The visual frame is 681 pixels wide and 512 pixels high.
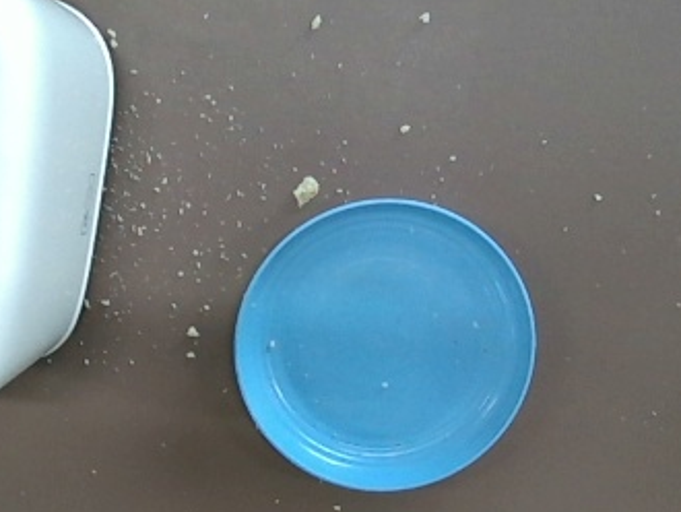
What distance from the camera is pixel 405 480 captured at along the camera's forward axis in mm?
541

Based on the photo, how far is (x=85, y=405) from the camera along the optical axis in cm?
54.0

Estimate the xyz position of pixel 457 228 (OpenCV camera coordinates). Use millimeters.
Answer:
(74, -17, 521)

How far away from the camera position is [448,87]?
529 mm

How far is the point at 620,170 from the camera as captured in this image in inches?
21.39

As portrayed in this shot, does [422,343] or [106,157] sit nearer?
[106,157]

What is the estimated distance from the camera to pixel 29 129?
0.37 meters

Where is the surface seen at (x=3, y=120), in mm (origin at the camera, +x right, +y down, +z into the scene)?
(-153, -61, 359)

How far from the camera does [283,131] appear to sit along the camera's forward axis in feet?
1.73

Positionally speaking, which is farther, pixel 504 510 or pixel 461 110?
pixel 504 510

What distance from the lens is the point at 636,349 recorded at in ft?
1.84

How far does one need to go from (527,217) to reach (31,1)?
329 mm

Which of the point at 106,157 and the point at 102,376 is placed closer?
the point at 106,157

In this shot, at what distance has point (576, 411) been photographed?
0.56m

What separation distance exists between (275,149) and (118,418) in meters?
0.21

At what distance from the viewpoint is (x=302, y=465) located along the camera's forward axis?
531 millimetres

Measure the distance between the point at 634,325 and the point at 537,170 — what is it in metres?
0.13

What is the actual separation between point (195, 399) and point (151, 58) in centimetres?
22.7

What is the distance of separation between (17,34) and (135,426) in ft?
0.94

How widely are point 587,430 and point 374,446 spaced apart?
0.15 metres

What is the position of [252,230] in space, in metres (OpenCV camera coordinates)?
(-0.059, -0.016, 0.532)
